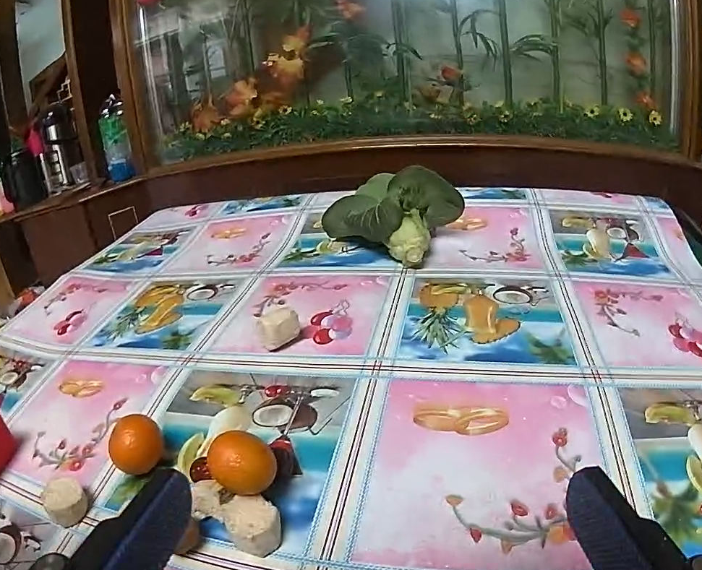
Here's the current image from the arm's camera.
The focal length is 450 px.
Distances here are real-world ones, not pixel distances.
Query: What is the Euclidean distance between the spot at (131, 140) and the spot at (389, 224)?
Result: The distance is about 52.6 in.
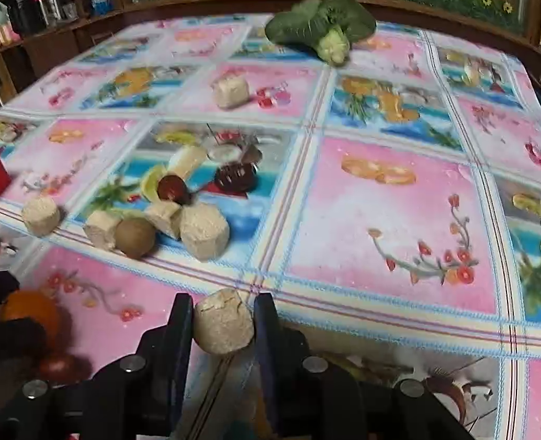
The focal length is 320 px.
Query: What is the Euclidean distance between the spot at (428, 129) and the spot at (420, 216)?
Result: The distance is about 4.5 in.
